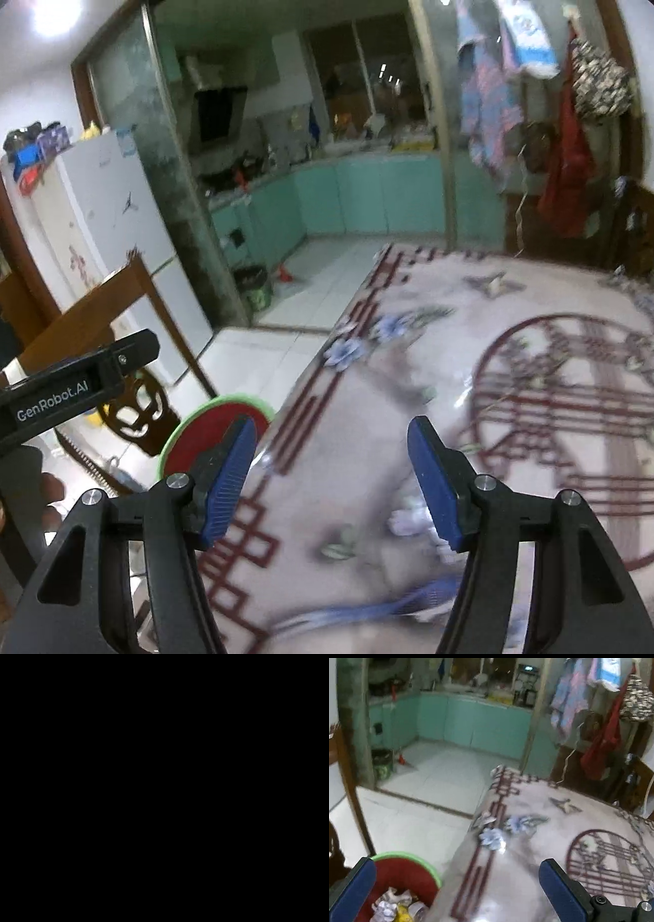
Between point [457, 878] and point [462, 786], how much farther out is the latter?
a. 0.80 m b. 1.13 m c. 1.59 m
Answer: c.
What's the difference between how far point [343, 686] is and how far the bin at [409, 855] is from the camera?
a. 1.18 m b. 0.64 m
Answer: b.
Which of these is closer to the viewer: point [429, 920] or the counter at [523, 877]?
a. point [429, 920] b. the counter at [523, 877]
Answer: a.
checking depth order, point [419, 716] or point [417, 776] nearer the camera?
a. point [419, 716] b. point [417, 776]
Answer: b.
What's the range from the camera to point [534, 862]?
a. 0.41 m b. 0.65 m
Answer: a.
